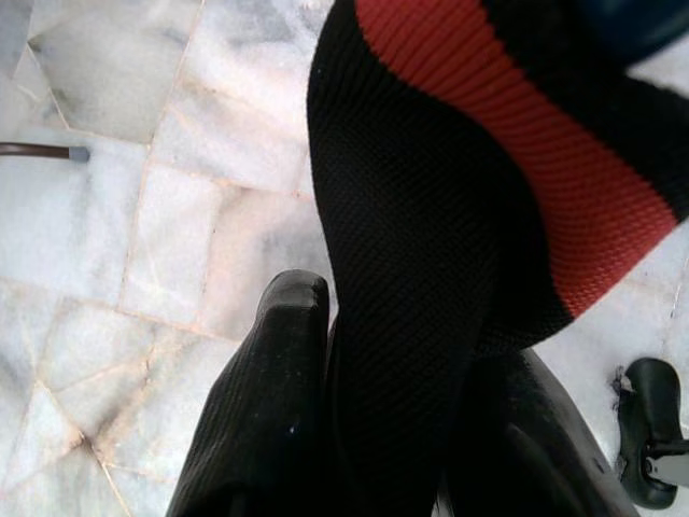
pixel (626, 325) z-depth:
63.5 centimeters
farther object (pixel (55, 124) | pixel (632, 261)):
pixel (55, 124)
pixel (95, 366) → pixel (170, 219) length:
28.0 centimeters
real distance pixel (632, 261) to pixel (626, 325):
68.9 centimeters
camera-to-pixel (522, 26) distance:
5.0 centimeters
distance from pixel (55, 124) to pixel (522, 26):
94.9 centimeters
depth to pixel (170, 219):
74.2 centimeters
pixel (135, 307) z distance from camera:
73.8 centimeters
